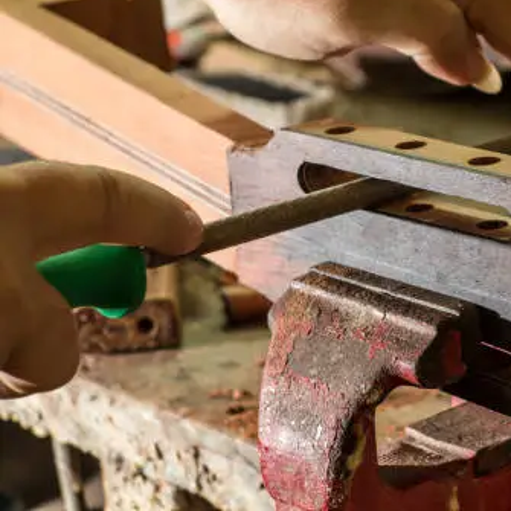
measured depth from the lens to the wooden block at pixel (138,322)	917 mm.
